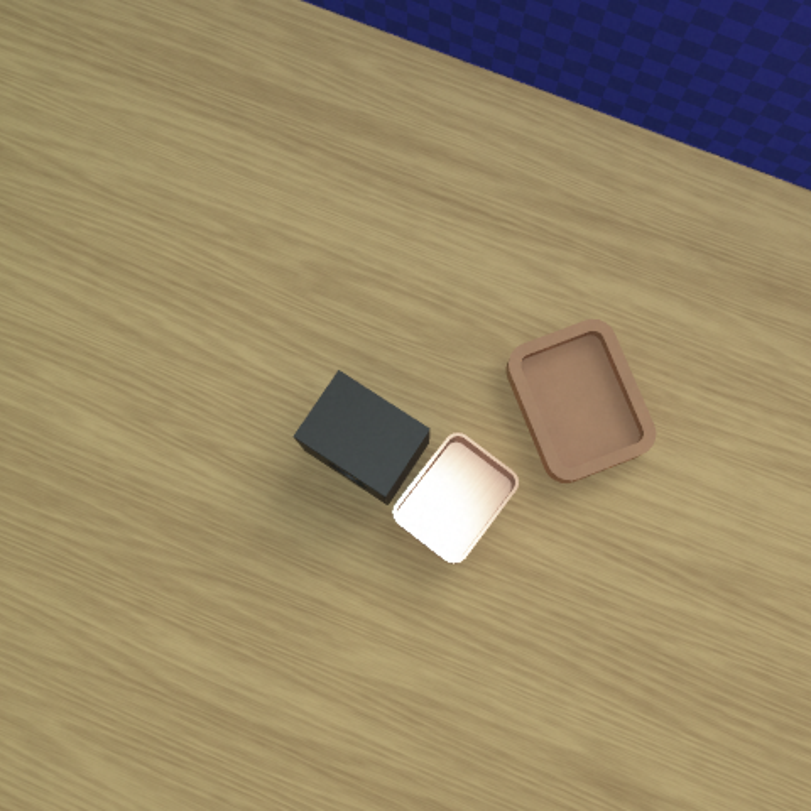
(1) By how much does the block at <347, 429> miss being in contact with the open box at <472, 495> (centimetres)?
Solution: 0.5
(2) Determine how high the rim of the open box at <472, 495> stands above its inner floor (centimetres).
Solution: 2.5
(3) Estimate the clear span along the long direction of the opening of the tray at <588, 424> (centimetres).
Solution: 7.3
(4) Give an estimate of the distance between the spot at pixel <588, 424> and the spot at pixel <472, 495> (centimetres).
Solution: 8.3
